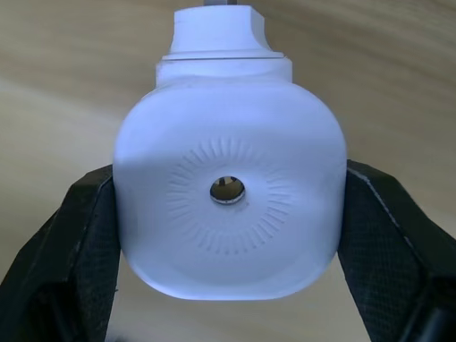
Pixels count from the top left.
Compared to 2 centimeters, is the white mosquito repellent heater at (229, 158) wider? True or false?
true
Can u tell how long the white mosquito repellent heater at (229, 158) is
7.2 centimeters
